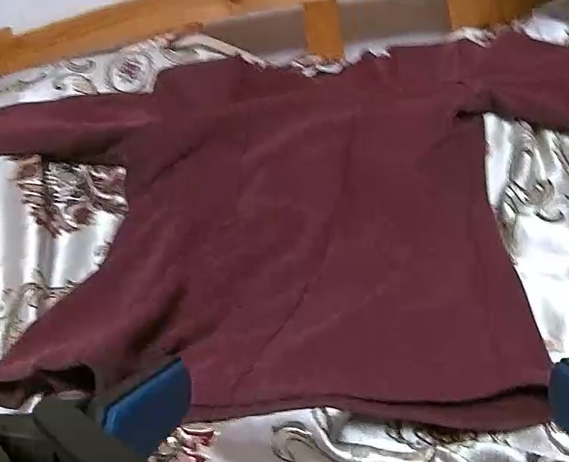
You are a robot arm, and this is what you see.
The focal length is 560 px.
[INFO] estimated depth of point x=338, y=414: 26 cm
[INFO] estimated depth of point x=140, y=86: 67 cm
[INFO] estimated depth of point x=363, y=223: 43 cm
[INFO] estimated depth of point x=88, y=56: 70 cm
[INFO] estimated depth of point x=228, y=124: 59 cm
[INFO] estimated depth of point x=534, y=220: 39 cm
